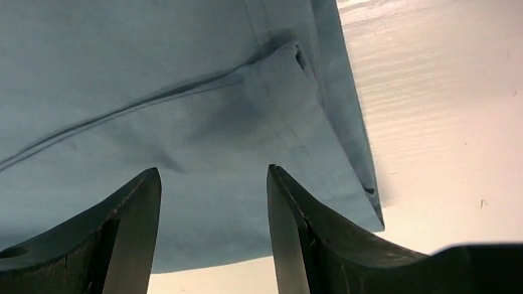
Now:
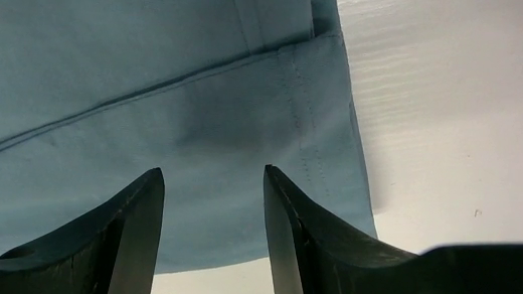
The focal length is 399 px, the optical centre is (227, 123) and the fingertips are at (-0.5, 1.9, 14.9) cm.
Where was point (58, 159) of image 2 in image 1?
[80, 161]
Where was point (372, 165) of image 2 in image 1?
[375, 155]
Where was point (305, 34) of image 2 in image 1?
[307, 28]
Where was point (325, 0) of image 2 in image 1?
out of view
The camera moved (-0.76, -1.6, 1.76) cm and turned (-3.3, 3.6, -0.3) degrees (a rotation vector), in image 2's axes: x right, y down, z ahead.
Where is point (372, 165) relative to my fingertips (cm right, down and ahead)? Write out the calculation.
In image 1: (375, 155)
Lens distortion: small
Corrected for the turn = (375, 155) rotated by (3.3, -3.6, 0.3) degrees = (347, 132)
Disparity in y = 132 − 165 = -33 px
Pixels from centre = 132 − 123 = 9 px
Depth = (focal length × move down − pixels from centre × move ahead) ÷ disparity = (399 × (-1.6) − 9 × 1.76) ÷ (-33) = (-638.4 − 15.84) ÷ (-33) = -654.24 ÷ (-33) = 19.8 cm
Right of the camera = (x − centre x) × depth ÷ focal length = (372 − 227) × 19.8 ÷ 399 = 7.2 cm
Down from the camera = (y − centre y) × depth ÷ focal length = (165 − 123) × 19.8 ÷ 399 = 2.1 cm
From the fingertips = (right, down, depth) − fingertips = (7.2, 2.1, 19.8) − (-0.5, 1.9, 14.9) = (7.7, 0.2, 4.9) cm
Between the fingers? no
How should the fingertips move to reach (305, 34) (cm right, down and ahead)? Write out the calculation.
In image 1: (307, 28)
Lens distortion: small
Corrected for the turn = (307, 28) rotated by (3.3, -3.6, 0.3) degrees = (283, 5)
Disparity in y = 5 − 34 = -29 px
Pixels from centre = 5 − 123 = -118 px
Depth = (focal length × move down − pixels from centre × move ahead) ÷ disparity = (399 × (-1.6) − (-118) × 1.76) ÷ (-29) = (-638.4 − (-207.68)) ÷ (-29) = -430.72 ÷ (-29) = 14.9 cm
Right of the camera = (x − centre x) × depth ÷ focal length = (305 − 227) × 14.9 ÷ 399 = 2.9 cm
Down from the camera = (y − centre y) × depth ÷ focal length = (34 − 123) × 14.9 ÷ 399 = -3.3 cm
From the fingertips = (right, down, depth) − fingertips = (2.9, -3.3, 14.9) − (-0.5, 1.9, 14.9) = (3.4, -5.2, 0.0) cm
Between the fingers? no
